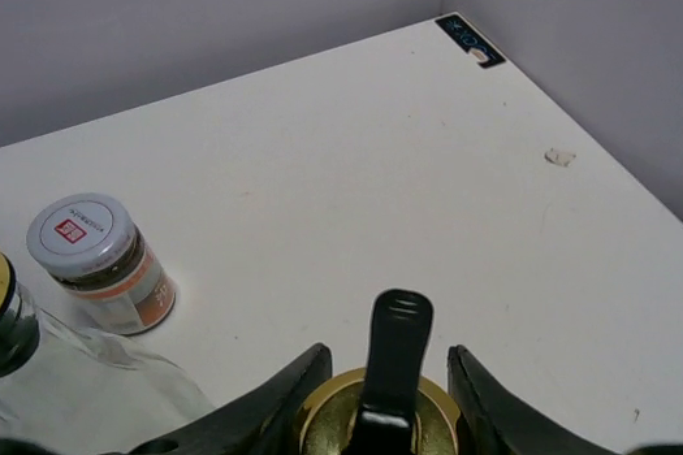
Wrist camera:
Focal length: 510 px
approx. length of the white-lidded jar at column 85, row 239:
10.6 centimeters
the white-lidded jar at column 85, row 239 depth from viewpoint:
32.0 centimeters
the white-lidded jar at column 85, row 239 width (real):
6.0 centimeters
